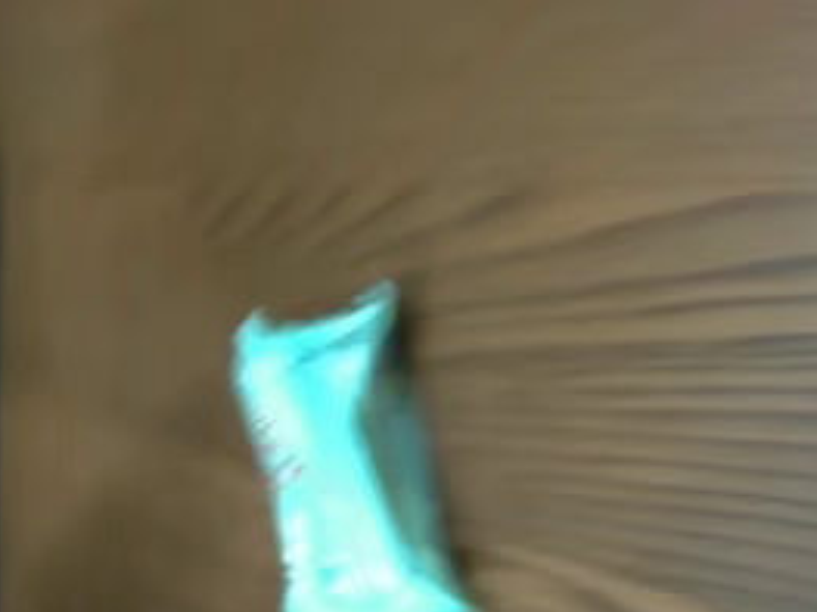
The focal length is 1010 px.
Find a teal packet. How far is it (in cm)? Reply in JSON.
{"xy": [327, 399], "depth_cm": 34.8}
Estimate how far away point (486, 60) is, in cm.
34.1
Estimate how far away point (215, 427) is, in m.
0.44
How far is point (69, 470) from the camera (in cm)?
53.2
